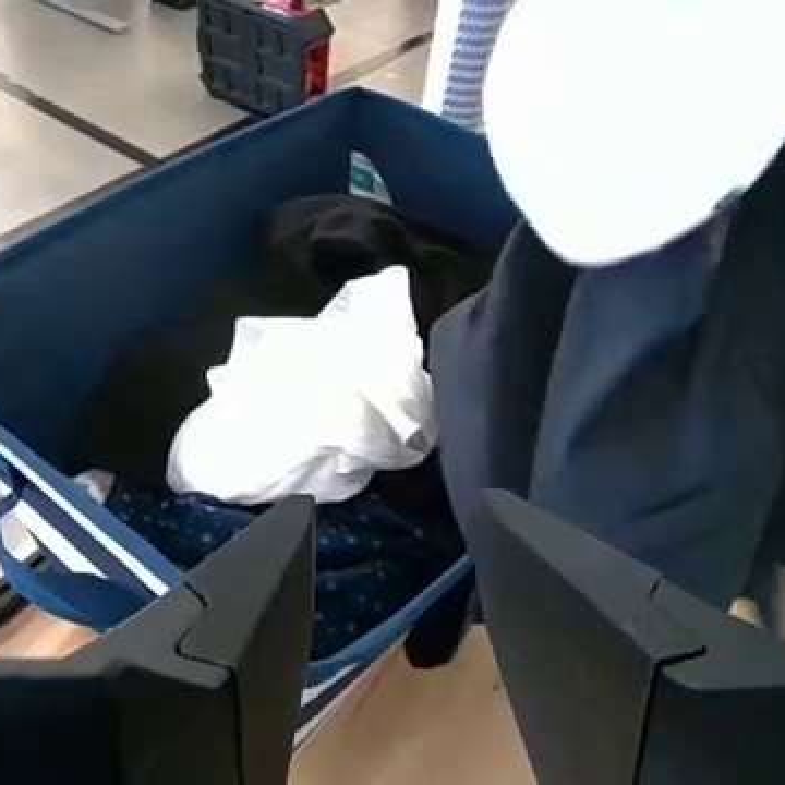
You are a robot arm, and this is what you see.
Query: Please check if the fingers are aligned to the black garments at <711, 373> within 50 millimeters.
Result: Nope.
Query: How distant is the bin at <57, 284> from the gripper fingertips? Reply in plain English.
Result: Distance from the claw tips to the bin at <57, 284> is estimated at 355 millimeters.
Query: What's the forward offset of the black garments at <711, 373> from the fingertips along the tool axis? Reply in plain English.
Result: The axial distance from the jaws to the black garments at <711, 373> is 83 millimeters.
